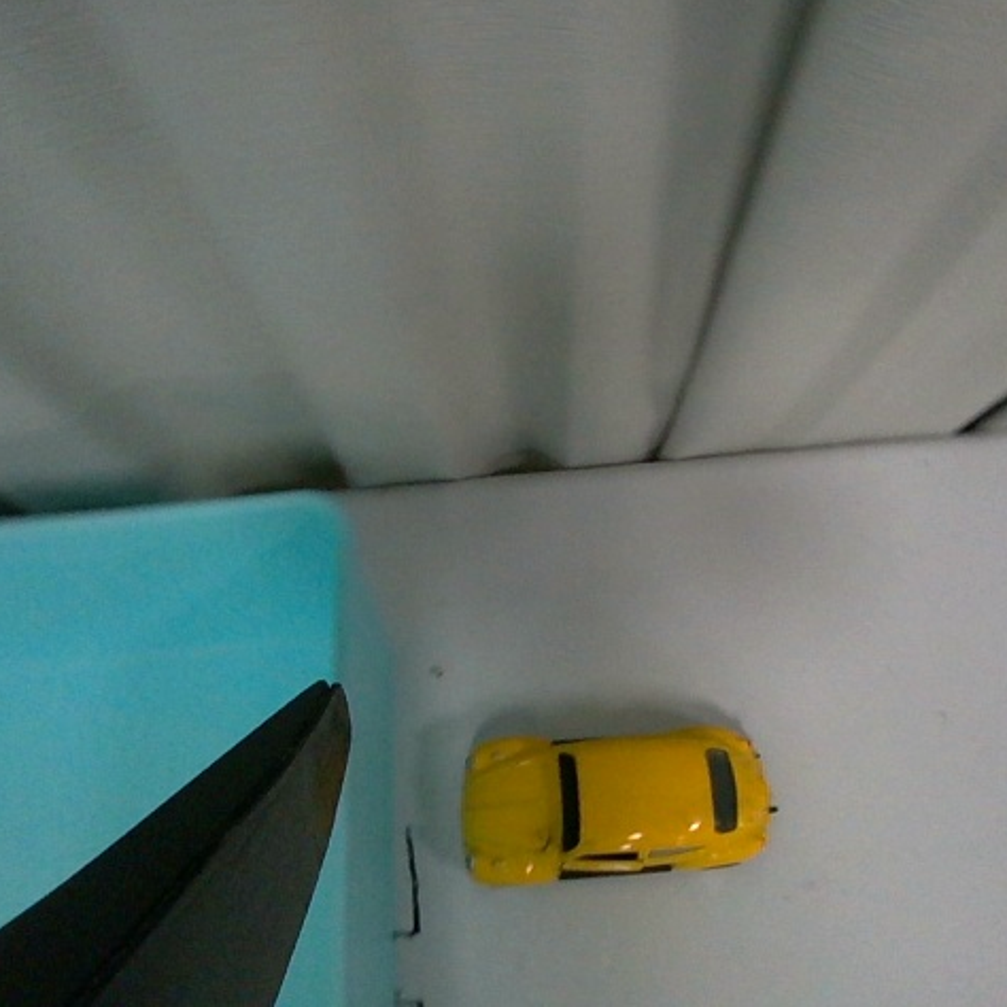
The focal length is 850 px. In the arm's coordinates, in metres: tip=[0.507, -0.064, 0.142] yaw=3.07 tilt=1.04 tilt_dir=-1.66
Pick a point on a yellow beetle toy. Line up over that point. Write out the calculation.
Yellow beetle toy: at (615, 804)
Spot straight below the gripper: (600, 874)
Gap right in the image ≈ 0.004 m
Gap up in the image ≈ 0.019 m
Image right, in the arm's axes = (cos(yaw), sin(yaw)) = (cos(3.07), sin(3.07)) = (-0.997, 0.072)
Image up, in the arm's axes = (-sin(yaw), cos(yaw)) = (-0.072, -0.997)
Move = gap right × image right + gap up × image up = 0.004 × (-0.997, 0.072) + 0.019 × (-0.072, -0.997) = (-0.005, -0.019) m
Goal = tip + move = (0.507, -0.064) + (-0.005, -0.019) = (0.502, -0.083) m
Distance to move = √((-0.005)² + (-0.019)²) = 0.01965 m
Lined up before moving (within 0.02 m)? 0.01965 < 0.02, so yes
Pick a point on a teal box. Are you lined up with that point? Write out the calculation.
Teal box: at (113, 687)
Spot straight below the gripper: (600, 874)
Gap right in the image ≈ -0.175 m
Gap up in the image ≈ 0.061 m
Image right, in the arm's axes = (cos(yaw), sin(yaw)) = (cos(3.07), sin(3.07)) = (-0.997, 0.072)
Image up, in the arm's axes = (-sin(yaw), cos(yaw)) = (-0.072, -0.997)
Move = gap right × image right + gap up × image up = -0.175 × (-0.997, 0.072) + 0.061 × (-0.072, -0.997) = (0.170, -0.073) m
Goal = tip + move = (0.507, -0.064) + (0.170, -0.073) = (0.677, -0.137) m
Distance to move = √(0.170² + (-0.073)²) = 0.185 m
Lined up (within 0.02 m)? 0.185 ≥ 0.02, so no
